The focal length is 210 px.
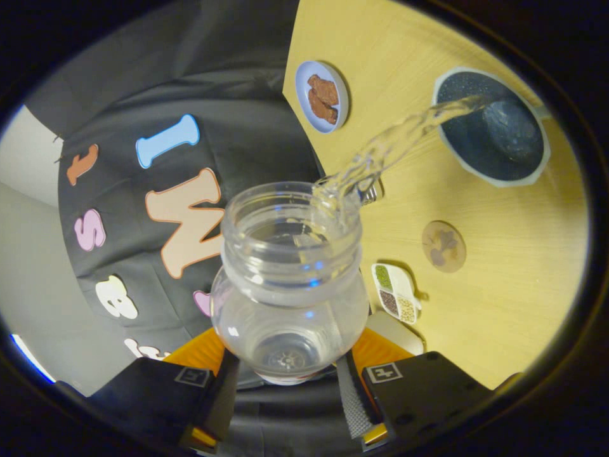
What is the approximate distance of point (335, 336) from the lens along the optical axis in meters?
0.08

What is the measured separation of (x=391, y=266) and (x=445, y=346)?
226 mm

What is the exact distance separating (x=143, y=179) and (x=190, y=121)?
325 mm

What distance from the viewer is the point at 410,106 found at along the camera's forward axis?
197 mm

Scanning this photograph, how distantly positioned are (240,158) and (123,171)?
55.4 centimetres

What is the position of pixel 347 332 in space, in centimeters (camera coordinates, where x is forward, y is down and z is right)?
(8.4, 5.5, 2.1)

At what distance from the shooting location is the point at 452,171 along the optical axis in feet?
0.63

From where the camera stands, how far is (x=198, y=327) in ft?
2.17

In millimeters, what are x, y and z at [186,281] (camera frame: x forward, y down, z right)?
(648, 219, -429)

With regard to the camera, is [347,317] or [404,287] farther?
[404,287]

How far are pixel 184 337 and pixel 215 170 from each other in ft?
2.59

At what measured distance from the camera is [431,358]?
6.2 cm

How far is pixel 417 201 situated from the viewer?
27.6 centimetres

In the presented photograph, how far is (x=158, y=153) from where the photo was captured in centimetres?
62.9

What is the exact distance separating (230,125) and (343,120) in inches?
19.91

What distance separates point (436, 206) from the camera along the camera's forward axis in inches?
9.55

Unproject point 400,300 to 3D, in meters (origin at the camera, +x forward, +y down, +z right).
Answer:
(0.366, 0.164, 0.197)

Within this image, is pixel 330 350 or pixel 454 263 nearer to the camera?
pixel 330 350

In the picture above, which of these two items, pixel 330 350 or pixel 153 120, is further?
pixel 153 120

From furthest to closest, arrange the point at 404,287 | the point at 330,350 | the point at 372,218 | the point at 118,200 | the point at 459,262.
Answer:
the point at 118,200, the point at 372,218, the point at 404,287, the point at 459,262, the point at 330,350

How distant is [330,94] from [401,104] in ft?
0.56

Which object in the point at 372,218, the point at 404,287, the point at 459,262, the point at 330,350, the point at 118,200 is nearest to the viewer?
the point at 330,350

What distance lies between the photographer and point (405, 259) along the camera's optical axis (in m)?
0.35
